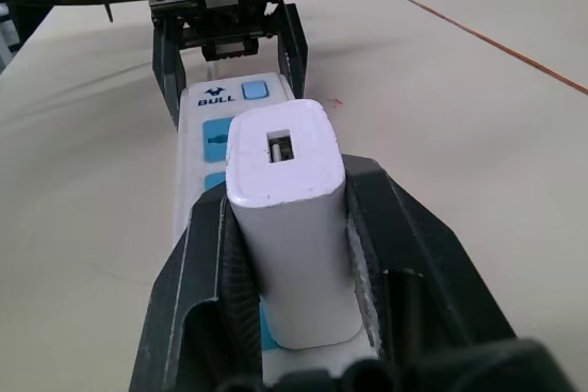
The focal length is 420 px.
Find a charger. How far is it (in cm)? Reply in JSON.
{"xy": [284, 162], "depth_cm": 8.1}
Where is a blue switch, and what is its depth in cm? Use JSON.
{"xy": [254, 90], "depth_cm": 20.6}
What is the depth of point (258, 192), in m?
0.075
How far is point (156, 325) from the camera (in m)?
0.062
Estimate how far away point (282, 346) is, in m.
0.101
